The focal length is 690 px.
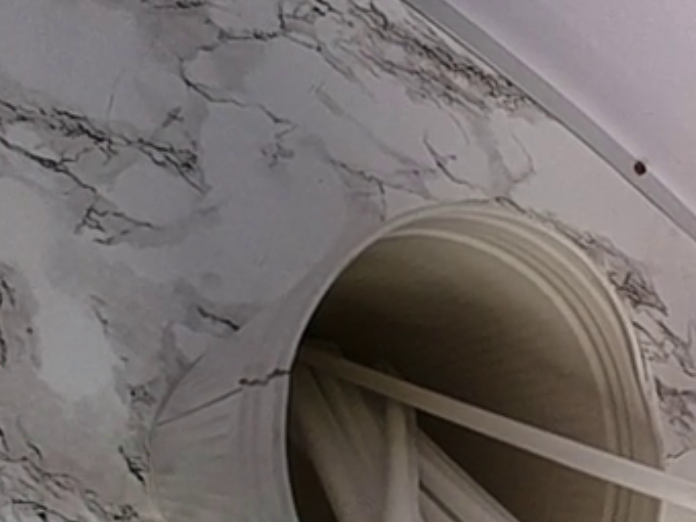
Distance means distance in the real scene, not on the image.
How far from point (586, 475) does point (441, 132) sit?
0.728 feet

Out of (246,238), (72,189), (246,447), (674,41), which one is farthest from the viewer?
(674,41)

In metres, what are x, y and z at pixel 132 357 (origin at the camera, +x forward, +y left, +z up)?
(0.260, 0.085, -0.037)

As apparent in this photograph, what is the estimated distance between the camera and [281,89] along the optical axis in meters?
0.32

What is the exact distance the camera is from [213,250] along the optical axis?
0.941 feet

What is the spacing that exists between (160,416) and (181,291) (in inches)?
2.09

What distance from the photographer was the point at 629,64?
381 millimetres

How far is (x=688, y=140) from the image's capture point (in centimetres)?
40.3

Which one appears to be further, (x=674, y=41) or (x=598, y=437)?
(x=674, y=41)

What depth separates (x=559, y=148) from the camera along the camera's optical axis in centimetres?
39.0

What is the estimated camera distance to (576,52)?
0.39 m

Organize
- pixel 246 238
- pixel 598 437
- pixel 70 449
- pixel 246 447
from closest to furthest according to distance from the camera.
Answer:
pixel 246 447 < pixel 598 437 < pixel 70 449 < pixel 246 238

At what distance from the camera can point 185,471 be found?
0.19 meters

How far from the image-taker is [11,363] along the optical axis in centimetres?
24.0

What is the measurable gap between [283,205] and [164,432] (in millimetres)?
119

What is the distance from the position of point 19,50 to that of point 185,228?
112 mm

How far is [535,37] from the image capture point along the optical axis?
1.310 feet

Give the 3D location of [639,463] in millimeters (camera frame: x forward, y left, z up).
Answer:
(160, -74, -51)

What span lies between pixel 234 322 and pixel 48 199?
9.3 centimetres

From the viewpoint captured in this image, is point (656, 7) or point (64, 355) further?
point (656, 7)

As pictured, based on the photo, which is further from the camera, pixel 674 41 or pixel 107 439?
pixel 674 41

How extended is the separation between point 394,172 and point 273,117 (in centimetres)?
6.5

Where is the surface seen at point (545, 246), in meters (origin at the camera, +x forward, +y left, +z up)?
(0.169, -0.050, 0.004)
